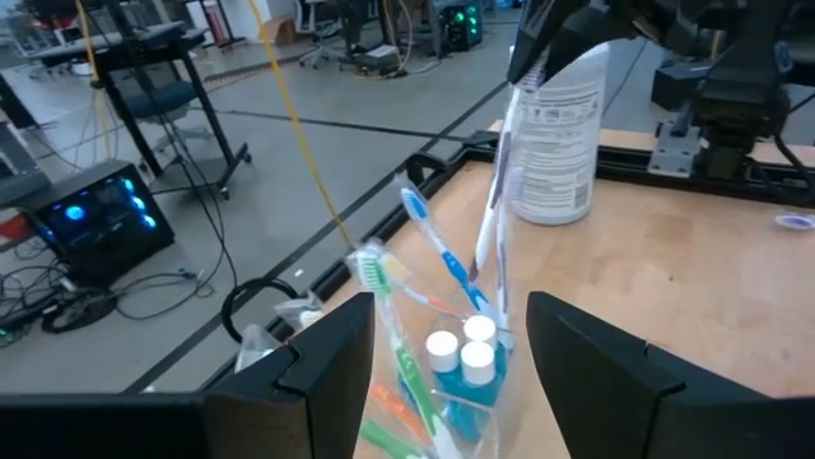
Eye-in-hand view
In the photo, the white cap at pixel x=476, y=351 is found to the right of the gripper.
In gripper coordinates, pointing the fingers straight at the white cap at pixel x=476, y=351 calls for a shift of 0.035 m right and 0.117 m down.
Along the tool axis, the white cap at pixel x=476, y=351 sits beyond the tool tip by 0.142 m.
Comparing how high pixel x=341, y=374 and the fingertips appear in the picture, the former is lower.
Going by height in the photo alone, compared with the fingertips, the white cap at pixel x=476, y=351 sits lower.
